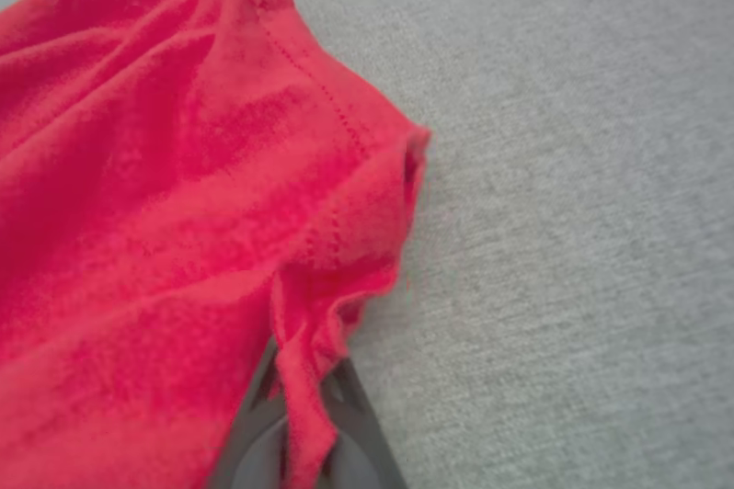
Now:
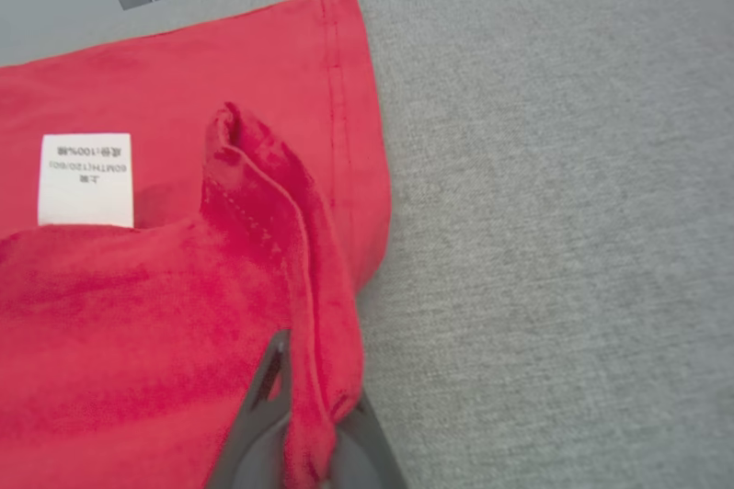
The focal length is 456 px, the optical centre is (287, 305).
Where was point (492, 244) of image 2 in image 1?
[611, 234]
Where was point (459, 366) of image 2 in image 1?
[609, 390]
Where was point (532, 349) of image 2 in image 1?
[694, 361]
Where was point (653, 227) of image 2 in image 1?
out of view
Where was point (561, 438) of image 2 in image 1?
out of view
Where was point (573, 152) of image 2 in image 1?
[675, 120]
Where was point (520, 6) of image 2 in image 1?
out of view
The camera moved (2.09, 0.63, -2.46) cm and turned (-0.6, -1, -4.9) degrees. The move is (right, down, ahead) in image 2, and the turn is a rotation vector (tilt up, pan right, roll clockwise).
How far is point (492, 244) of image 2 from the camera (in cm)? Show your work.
In image 1: (611, 234)
Lens distortion: small
Corrected for the turn = (611, 234) rotated by (0.6, 1, 4.9) degrees = (629, 257)
Parallax in x = 629 − 492 = 137 px
Pixels from centre = 629 − 287 = 342 px
Depth = (focal length × move right − pixels from centre × move ahead) ÷ parallax = (456 × 2.09 − 342 × (-2.46)) ÷ 137 = (953.04 − (-841.32)) ÷ 137 = 1794.36 ÷ 137 = 13.1 cm
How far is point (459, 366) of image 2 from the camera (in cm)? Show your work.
In image 1: (609, 390)
Lens distortion: small
Corrected for the turn = (609, 390) rotated by (0.6, 1, 4.9) degrees = (612, 414)
Parallax in x = 612 − 459 = 153 px
Pixels from centre = 612 − 287 = 325 px
Depth = (focal length × move right − pixels from centre × move ahead) ÷ parallax = (456 × 2.09 − 325 × (-2.46)) ÷ 153 = (953.04 − (-799.5)) ÷ 153 = 1752.54 ÷ 153 = 11.5 cm
